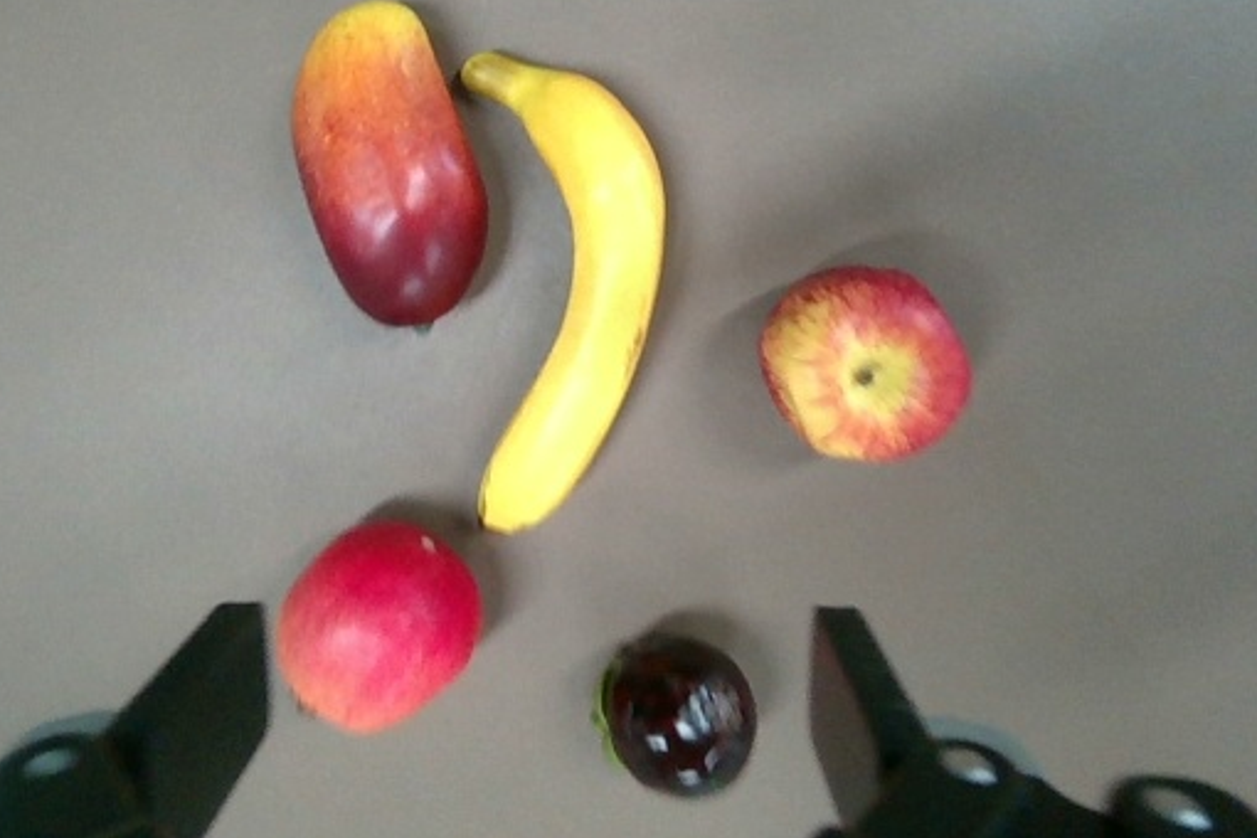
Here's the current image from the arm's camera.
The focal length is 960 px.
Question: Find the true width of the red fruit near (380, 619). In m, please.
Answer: 0.079 meters.

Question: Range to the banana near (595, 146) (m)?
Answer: 0.347 meters.

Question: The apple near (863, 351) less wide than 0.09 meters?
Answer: Yes.

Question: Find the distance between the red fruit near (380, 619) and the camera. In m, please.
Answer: 0.355 meters.

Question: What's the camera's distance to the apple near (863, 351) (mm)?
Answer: 326 millimeters.

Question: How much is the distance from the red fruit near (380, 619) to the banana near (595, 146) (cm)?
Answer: 19.2 centimeters.

